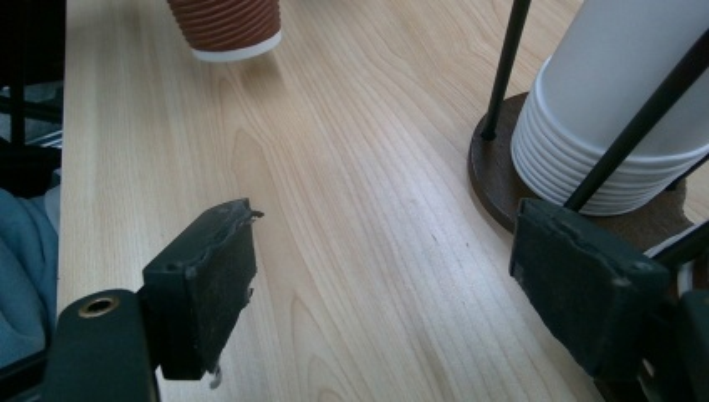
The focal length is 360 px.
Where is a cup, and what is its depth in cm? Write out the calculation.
Location: (229, 29)
Edges: (183, 30), (280, 30)
Span in pixels = 280 - 183 = 97 px
Actual span ≈ 5.8 cm
Depth = focal length * actual span / span in pixels = 360 * 5.8 / 97 = 21.5 cm
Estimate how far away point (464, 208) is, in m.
0.203
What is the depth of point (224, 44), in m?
0.222
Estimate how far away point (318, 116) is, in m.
0.250
